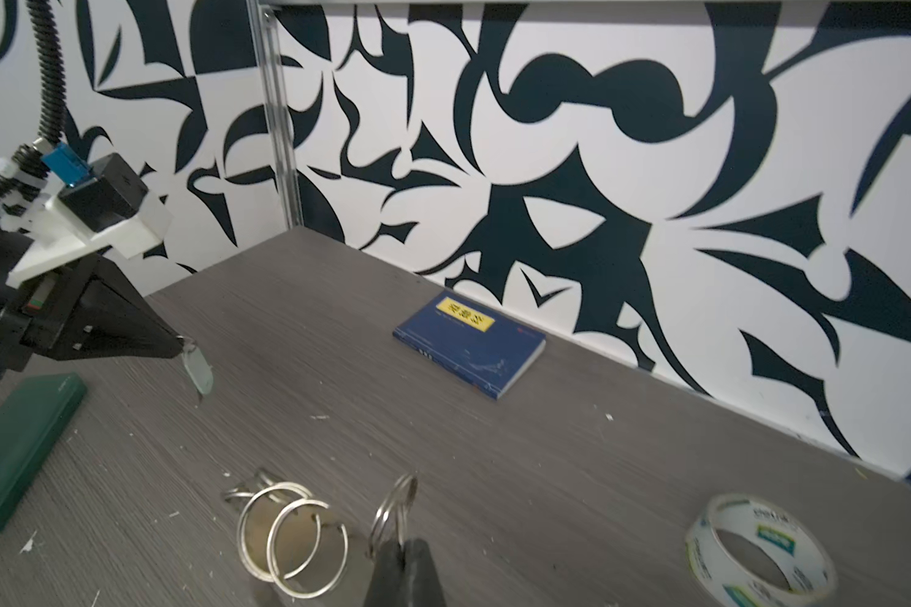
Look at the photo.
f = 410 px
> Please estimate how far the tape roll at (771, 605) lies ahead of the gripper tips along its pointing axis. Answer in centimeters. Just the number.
13.0
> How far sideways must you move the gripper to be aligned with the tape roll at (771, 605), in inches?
right 11.4
